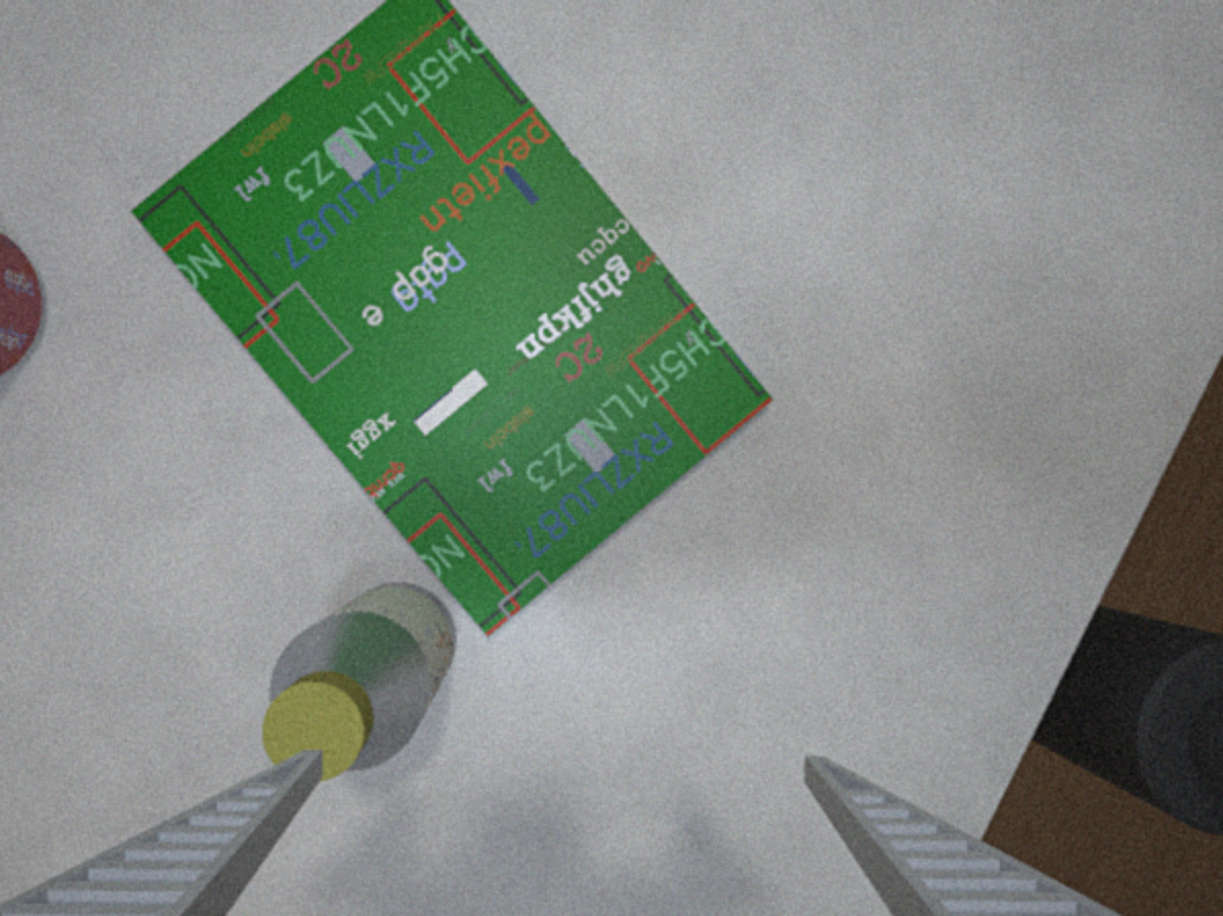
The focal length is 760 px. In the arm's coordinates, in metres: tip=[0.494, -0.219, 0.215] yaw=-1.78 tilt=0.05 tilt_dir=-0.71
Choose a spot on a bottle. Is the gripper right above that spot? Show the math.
Bottle: at (361, 679)
Going straight down, the gripper lands at: (555, 609)
Error right in the picture: about -0.063 m
Error up in the picture: about -0.003 m
Picture right, in the arm's axes = (cos(yaw), sin(yaw)) = (cos(-1.78), sin(-1.78)) = (-0.208, -0.978)
Picture up, in the arm's axes = (-sin(yaw), cos(yaw)) = (0.978, -0.208)
Move = error right * picture right + error up * picture up = -0.063 * (-0.208, -0.978) + (-0.003) * (0.978, -0.208) = (0.010, 0.062) m
New position = tip + move = (0.494, -0.219) + (0.010, 0.062) = (0.504, -0.157) m
Length of the move = sqrt(0.010^2 + 0.062^2) = 0.063 m
Lined up (within 0.02 m)? 0.063 >= 0.02, so no
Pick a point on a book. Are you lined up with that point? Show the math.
Book: at (453, 304)
Going straight down, the gripper lands at: (555, 609)
Error right in the picture: about -0.047 m
Error up in the picture: about 0.138 m
Picture right, in the arm's axes = (cos(yaw), sin(yaw)) = (cos(-1.78), sin(-1.78)) = (-0.208, -0.978)
Picture up, in the arm's axes = (-sin(yaw), cos(yaw)) = (0.978, -0.208)
Move = error right * picture right + error up * picture up = -0.047 * (-0.208, -0.978) + 0.138 * (0.978, -0.208) = (0.145, 0.017) m
New position = tip + move = (0.494, -0.219) + (0.145, 0.017) = (0.639, -0.202) m
Length of the move = sqrt(0.145^2 + 0.017^2) = 0.146 m
Lined up (within 0.02 m)? 0.146 >= 0.02, so no
